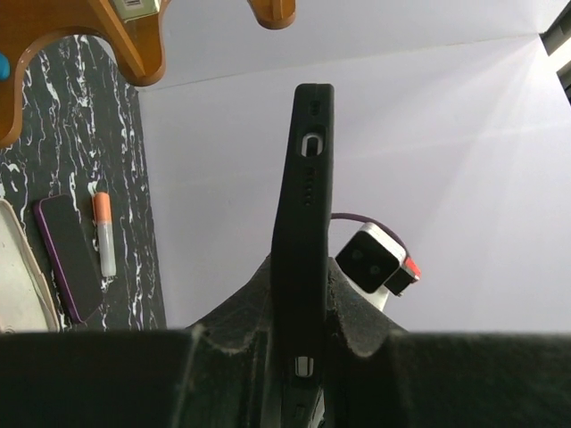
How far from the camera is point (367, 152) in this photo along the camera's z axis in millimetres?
839

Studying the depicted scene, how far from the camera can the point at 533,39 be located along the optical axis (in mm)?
880

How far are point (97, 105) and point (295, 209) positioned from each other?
638mm

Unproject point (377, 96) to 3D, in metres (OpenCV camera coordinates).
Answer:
(0.209, -0.265, 0.863)

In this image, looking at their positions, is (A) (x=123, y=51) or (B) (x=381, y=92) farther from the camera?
(B) (x=381, y=92)

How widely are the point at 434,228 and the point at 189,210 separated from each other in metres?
0.521

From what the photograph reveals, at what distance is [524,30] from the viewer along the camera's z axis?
88.3 centimetres

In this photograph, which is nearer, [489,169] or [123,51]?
[123,51]

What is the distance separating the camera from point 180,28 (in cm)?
72.2

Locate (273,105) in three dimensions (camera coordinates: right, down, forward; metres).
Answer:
(-0.026, -0.247, 0.885)

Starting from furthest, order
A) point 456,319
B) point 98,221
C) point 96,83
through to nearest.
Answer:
point 456,319
point 96,83
point 98,221

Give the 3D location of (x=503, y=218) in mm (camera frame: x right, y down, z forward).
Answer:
(466, 10, 794)

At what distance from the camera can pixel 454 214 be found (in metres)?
0.802

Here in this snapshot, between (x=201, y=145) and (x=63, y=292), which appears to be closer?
(x=63, y=292)

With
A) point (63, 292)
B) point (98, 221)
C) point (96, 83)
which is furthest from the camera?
point (96, 83)

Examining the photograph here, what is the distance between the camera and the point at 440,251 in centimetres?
78.7

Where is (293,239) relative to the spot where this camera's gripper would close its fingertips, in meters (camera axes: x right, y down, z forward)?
(-0.004, -0.013, -0.056)

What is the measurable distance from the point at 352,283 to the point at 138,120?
26.54 inches

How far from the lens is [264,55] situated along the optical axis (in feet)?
2.786

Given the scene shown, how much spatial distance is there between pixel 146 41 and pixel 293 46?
1.726 feet

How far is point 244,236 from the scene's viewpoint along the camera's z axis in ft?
2.712

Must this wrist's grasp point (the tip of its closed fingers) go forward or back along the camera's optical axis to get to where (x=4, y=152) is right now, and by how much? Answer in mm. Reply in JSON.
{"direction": "forward", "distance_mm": 245}

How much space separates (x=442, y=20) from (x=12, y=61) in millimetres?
788

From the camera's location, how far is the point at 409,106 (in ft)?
2.807

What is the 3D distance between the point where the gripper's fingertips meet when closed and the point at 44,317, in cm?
36.2

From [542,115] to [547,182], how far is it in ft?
0.522

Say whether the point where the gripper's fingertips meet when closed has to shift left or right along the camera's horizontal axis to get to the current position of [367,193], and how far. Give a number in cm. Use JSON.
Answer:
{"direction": "right", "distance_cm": 17.0}
